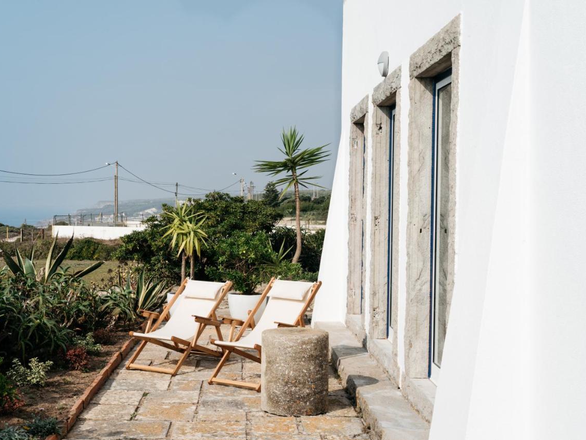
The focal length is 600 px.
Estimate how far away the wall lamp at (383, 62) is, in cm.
512.9
